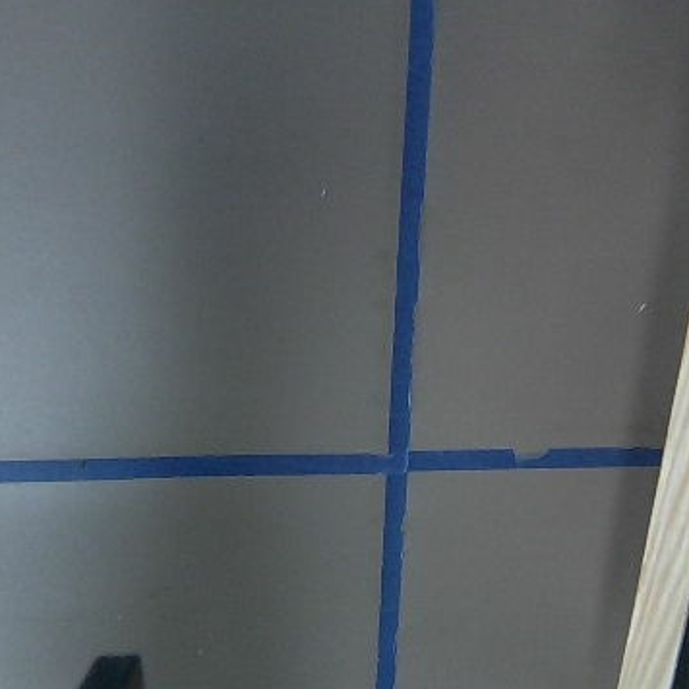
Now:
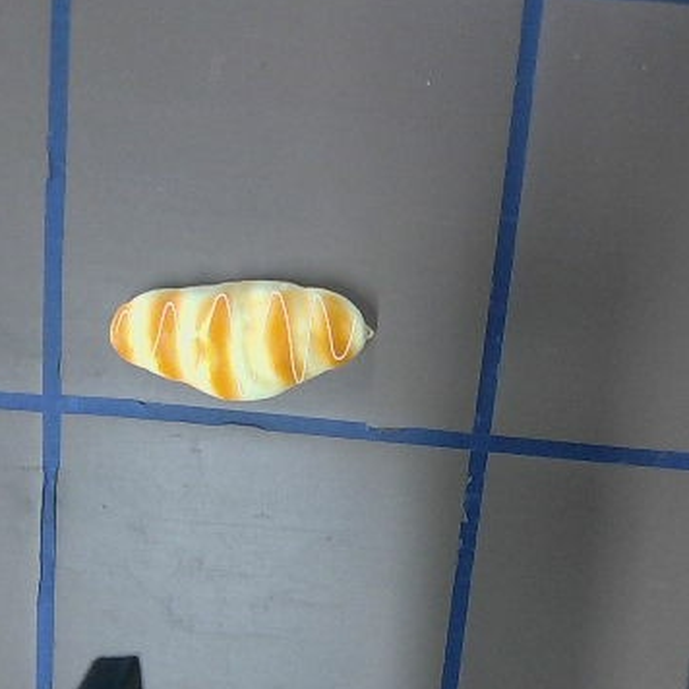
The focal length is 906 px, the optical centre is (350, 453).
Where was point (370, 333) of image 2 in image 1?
out of view
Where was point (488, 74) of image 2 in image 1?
out of view
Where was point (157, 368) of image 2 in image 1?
out of view
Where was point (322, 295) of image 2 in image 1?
out of view
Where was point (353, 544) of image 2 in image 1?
out of view
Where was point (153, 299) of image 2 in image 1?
out of view
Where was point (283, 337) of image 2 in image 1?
out of view
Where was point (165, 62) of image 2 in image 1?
out of view
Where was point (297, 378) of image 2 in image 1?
out of view
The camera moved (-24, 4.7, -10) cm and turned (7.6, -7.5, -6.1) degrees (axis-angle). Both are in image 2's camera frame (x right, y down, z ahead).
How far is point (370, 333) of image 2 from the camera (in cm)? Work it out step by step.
Match in image 1: out of view, so can't triangulate
Depth by eye ≈ 48.3 cm
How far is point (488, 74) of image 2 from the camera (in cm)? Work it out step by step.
Match in image 1: out of view, so can't triangulate
Depth by eye ≈ 46.1 cm
